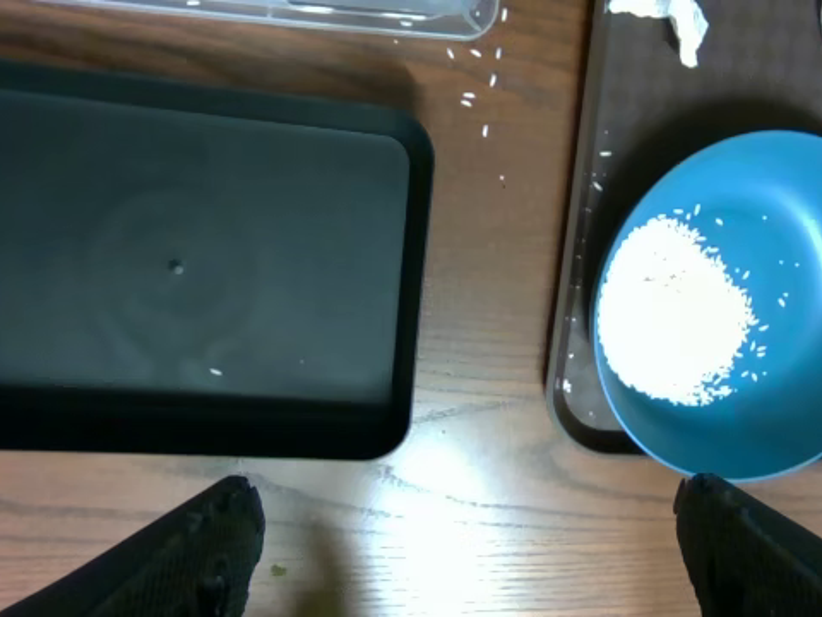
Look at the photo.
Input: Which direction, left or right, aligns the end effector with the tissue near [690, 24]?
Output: right
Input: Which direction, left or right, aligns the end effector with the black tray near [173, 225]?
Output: left
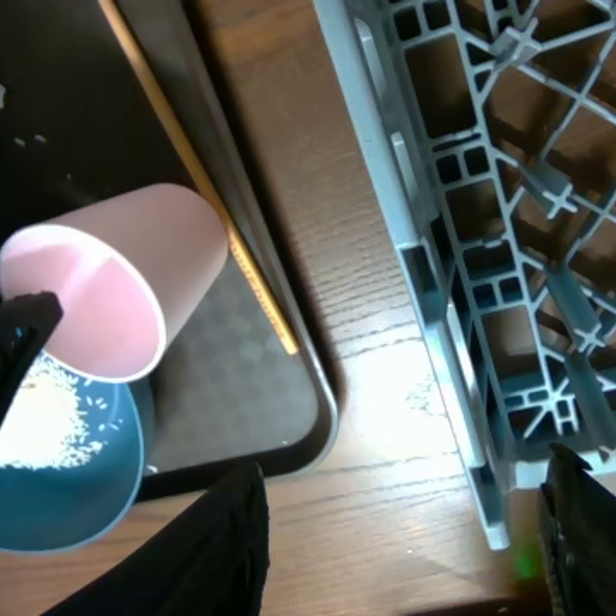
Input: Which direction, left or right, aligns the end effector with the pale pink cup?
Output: left
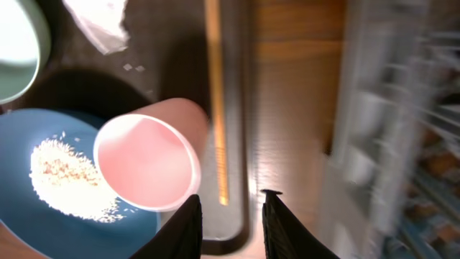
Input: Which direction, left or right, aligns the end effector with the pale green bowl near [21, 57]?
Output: left
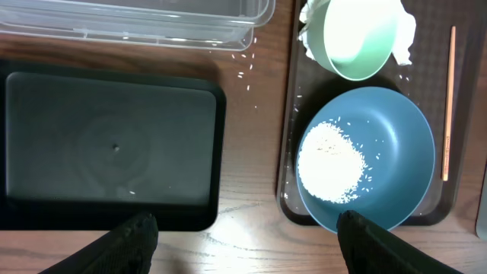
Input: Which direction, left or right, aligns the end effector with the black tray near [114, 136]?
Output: left
